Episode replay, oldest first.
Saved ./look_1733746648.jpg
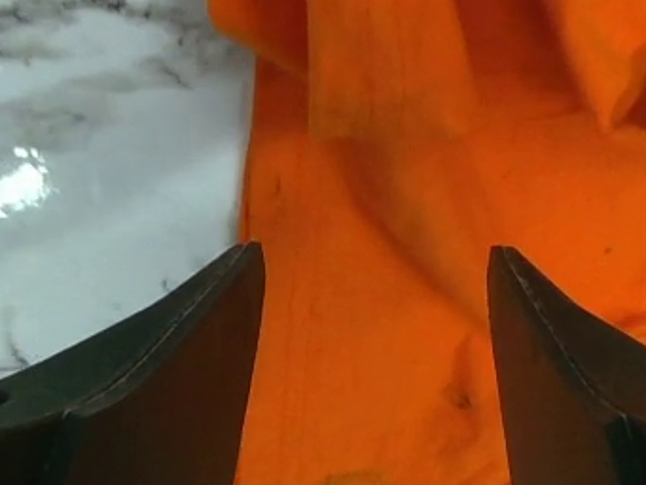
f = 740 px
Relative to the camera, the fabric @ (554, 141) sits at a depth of twenty-two centimetres.
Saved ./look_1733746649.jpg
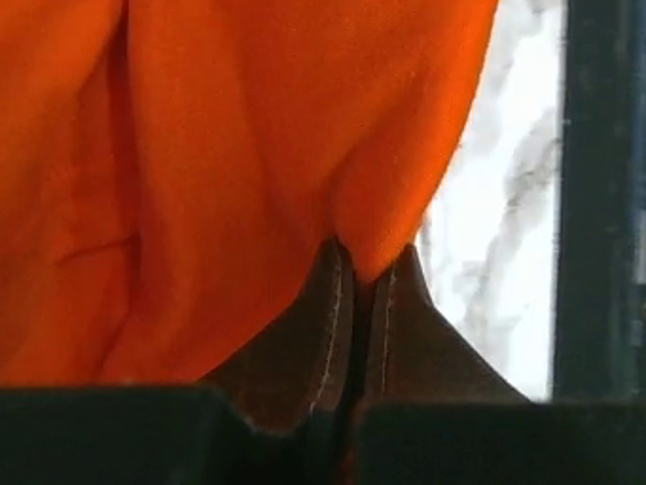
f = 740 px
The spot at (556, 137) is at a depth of twenty-nine centimetres.
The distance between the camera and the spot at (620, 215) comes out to thirty-three centimetres.
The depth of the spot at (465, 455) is three centimetres.
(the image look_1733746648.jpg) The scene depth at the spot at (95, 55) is eighteen centimetres.
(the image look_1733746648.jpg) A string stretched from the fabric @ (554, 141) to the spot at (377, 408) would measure ten centimetres.
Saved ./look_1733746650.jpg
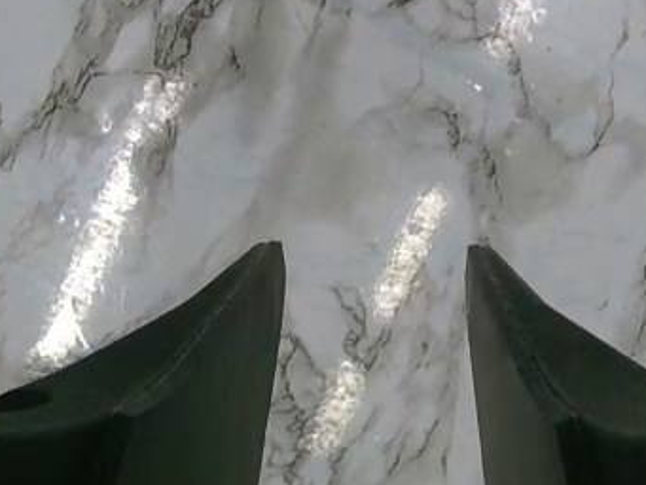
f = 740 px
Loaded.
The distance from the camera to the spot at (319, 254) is twenty-eight centimetres.
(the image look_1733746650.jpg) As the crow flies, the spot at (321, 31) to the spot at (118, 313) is twelve centimetres.
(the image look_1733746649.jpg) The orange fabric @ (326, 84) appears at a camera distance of thirteen centimetres.
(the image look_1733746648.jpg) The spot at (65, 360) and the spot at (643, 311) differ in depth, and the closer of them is the spot at (65, 360).
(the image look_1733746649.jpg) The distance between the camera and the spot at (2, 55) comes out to fifteen centimetres.
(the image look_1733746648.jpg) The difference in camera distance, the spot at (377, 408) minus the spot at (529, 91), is four centimetres.
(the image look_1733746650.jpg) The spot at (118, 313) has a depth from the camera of twenty-eight centimetres.
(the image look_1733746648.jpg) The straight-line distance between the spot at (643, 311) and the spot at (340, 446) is twelve centimetres.
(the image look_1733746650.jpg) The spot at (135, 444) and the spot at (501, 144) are twenty-three centimetres apart.
